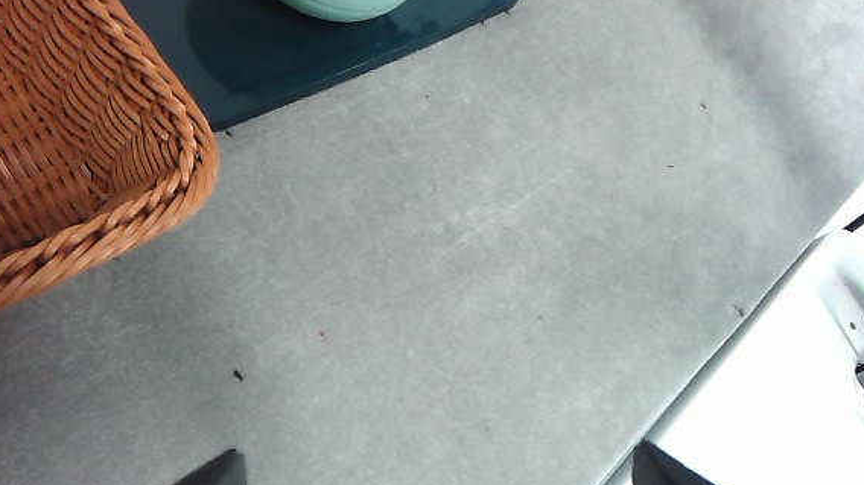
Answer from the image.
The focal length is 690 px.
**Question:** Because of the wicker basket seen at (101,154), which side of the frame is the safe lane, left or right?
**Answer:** Right.

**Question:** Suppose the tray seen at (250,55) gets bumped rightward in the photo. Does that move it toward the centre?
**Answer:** Yes.

